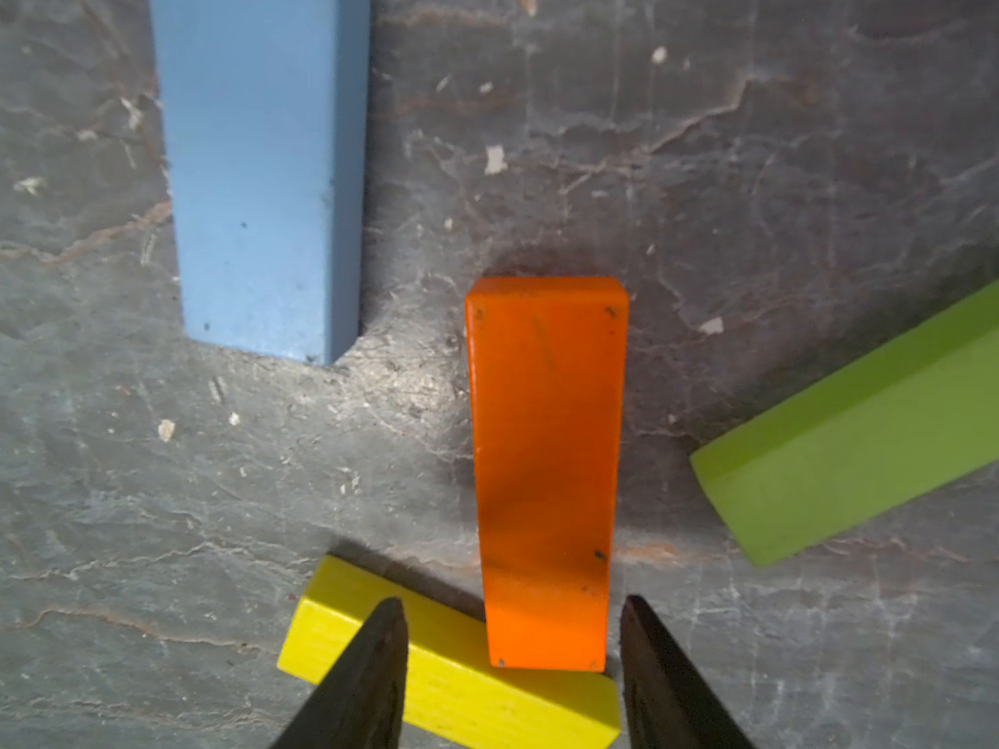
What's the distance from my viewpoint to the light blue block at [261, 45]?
Looks like 7 centimetres.
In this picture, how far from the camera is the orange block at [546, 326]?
Approximately 8 centimetres.
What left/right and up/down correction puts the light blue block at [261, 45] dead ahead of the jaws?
Shift it 4 centimetres to the left and 10 centimetres up.
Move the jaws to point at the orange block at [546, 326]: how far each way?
Slide 0 centimetres to the right and 6 centimetres up.
